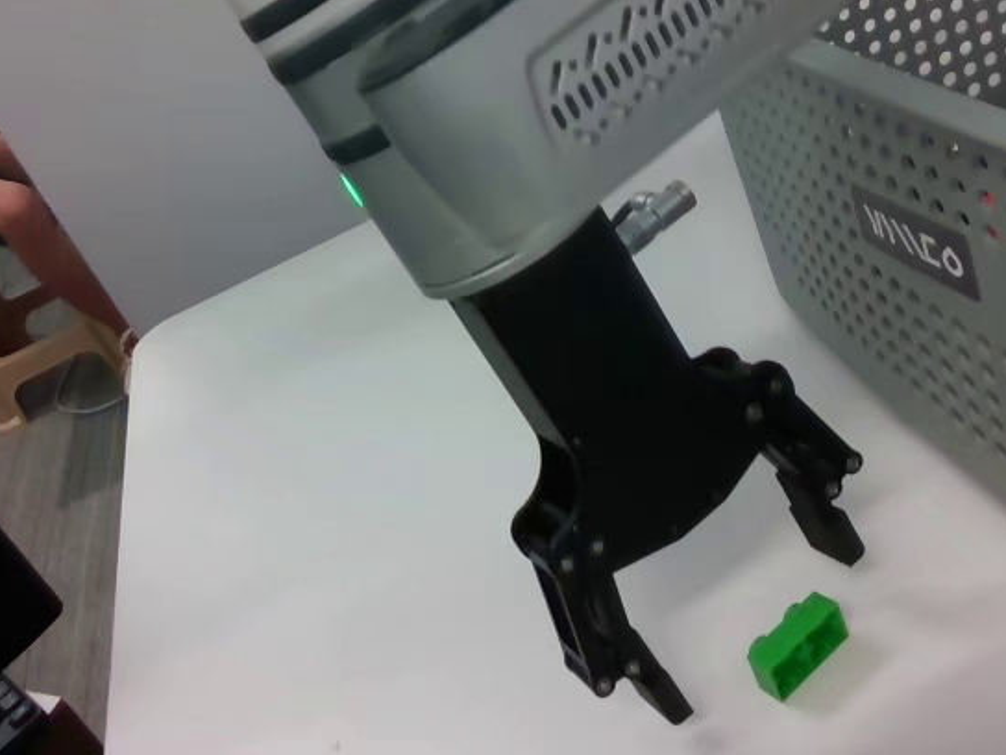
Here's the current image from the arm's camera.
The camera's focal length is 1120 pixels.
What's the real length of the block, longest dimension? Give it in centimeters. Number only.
3.4
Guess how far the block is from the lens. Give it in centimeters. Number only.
34.1
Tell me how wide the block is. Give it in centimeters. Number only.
1.8
